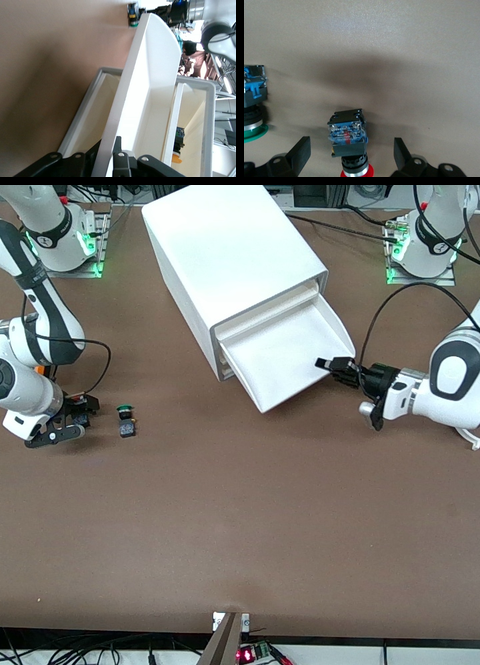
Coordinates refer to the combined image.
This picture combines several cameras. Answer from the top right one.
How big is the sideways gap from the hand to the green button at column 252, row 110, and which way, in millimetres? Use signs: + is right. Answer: -104
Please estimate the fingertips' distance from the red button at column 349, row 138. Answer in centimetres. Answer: 2.9
